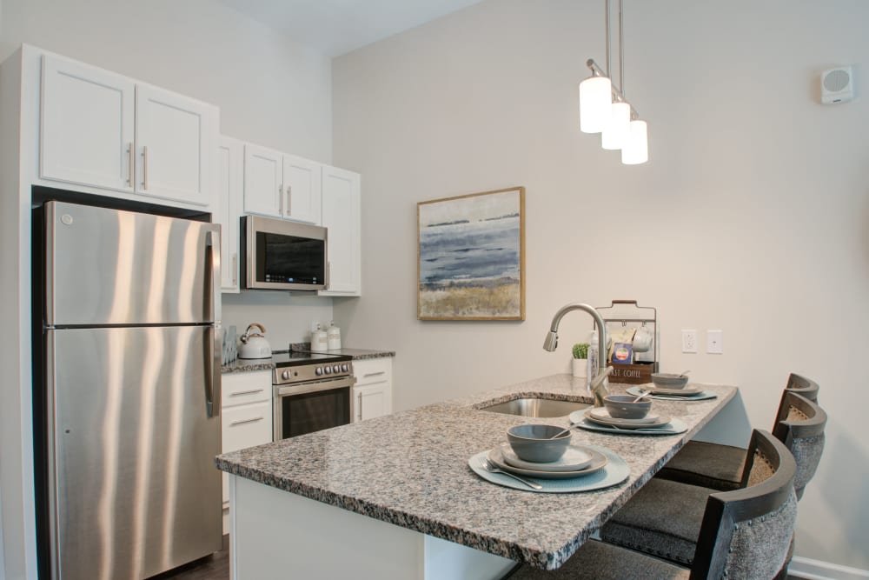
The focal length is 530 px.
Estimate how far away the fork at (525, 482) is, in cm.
109.8
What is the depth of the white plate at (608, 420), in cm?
160.3
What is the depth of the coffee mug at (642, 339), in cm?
261.9
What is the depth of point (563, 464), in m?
1.08
